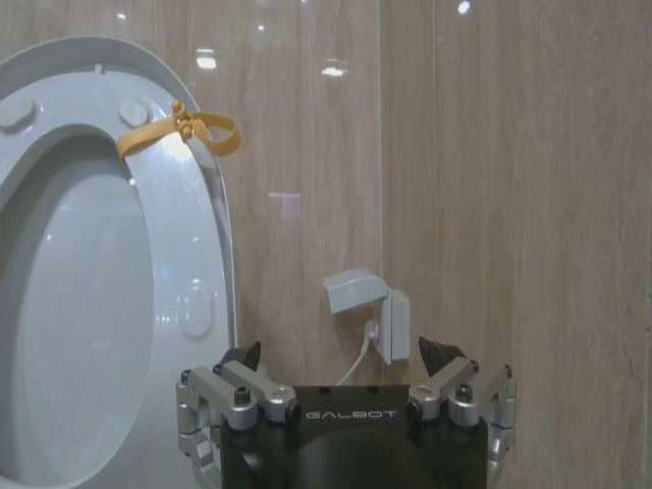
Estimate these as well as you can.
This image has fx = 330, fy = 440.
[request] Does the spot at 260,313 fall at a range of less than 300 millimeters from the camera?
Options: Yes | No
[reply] No
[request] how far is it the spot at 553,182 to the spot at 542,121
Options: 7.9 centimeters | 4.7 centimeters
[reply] 4.7 centimeters
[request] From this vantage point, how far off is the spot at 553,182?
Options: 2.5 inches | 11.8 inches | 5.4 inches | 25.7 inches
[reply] 11.8 inches
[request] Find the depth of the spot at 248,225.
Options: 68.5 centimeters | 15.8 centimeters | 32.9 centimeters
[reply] 68.5 centimeters
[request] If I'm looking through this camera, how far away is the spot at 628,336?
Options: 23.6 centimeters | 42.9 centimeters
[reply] 23.6 centimeters
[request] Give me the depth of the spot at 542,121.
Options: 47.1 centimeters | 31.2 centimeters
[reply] 31.2 centimeters
